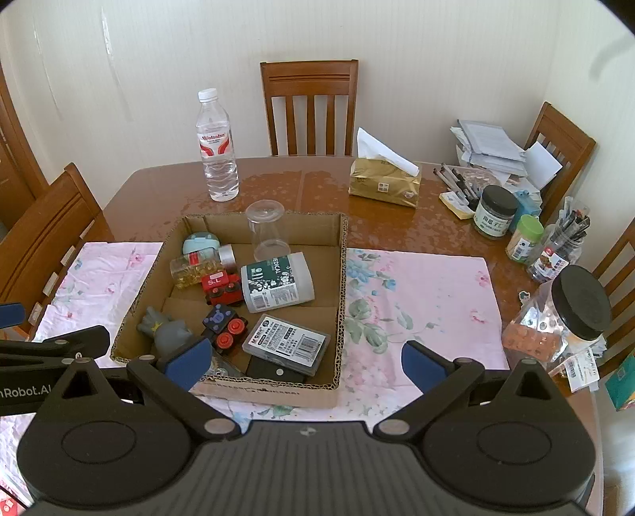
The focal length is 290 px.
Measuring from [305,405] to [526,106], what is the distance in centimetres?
156.5

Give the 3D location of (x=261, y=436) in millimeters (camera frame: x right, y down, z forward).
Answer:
(-9, 33, 52)

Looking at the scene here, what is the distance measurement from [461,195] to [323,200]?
0.932ft

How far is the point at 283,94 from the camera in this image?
1043 mm

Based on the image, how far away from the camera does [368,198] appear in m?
0.549

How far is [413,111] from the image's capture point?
111.7 cm

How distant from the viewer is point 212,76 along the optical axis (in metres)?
1.042

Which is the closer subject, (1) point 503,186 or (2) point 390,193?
(2) point 390,193

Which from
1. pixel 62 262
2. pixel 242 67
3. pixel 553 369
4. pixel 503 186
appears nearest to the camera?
pixel 553 369

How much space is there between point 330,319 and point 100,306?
1.230 feet

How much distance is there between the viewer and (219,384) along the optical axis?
0.869 ft

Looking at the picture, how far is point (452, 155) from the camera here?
4.107 ft

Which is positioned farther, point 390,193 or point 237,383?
point 390,193

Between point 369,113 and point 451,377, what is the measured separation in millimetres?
1323

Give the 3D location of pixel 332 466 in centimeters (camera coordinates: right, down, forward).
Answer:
(0.4, 3.5, 4.4)

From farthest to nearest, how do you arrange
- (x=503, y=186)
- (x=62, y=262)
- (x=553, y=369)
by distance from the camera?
1. (x=503, y=186)
2. (x=62, y=262)
3. (x=553, y=369)

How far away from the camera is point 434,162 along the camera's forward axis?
1.298 metres

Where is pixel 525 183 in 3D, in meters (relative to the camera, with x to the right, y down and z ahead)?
(0.880, -0.359, 0.917)

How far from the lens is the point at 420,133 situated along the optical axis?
3.909ft

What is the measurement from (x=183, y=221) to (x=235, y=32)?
3.327 ft

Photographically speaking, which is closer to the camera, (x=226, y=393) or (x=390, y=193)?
(x=226, y=393)

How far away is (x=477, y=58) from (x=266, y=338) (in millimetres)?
1364

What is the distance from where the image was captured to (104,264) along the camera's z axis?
18.11 inches
